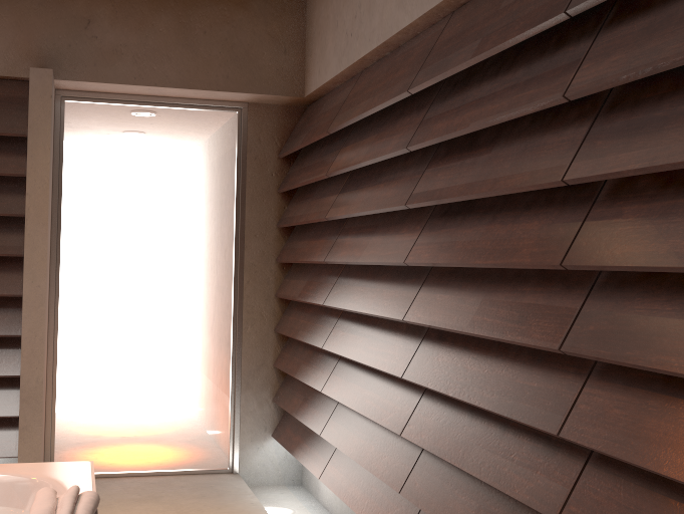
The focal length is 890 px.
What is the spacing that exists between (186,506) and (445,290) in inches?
78.8

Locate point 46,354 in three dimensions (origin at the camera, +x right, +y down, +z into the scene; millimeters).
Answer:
(-1477, 489, 4401)

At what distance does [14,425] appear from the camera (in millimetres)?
4202

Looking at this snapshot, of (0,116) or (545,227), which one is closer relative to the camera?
(545,227)

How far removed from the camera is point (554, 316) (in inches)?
83.0

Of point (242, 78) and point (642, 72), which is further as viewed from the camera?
point (242, 78)

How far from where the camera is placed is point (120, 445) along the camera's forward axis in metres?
4.63

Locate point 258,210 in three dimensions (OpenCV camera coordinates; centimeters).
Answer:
(-46, -25, 481)

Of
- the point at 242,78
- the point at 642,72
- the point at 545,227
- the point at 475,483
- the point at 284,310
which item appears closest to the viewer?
the point at 642,72

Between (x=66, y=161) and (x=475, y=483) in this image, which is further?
(x=66, y=161)

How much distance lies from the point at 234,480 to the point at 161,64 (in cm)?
216

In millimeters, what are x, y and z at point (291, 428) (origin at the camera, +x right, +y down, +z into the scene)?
(-262, 881, 4593)

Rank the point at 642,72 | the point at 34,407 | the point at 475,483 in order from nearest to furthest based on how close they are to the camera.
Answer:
the point at 642,72 → the point at 475,483 → the point at 34,407

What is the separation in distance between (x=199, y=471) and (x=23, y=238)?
155cm

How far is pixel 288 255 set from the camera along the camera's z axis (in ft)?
15.1

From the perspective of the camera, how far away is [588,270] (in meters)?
2.09

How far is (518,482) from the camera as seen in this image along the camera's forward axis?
2.22 m

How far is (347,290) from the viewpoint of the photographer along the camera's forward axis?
12.1 feet

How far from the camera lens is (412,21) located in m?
3.14

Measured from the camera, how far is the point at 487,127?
265cm

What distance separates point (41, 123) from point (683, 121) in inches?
122

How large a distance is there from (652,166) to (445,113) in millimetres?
1129

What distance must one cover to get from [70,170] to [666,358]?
11.7ft
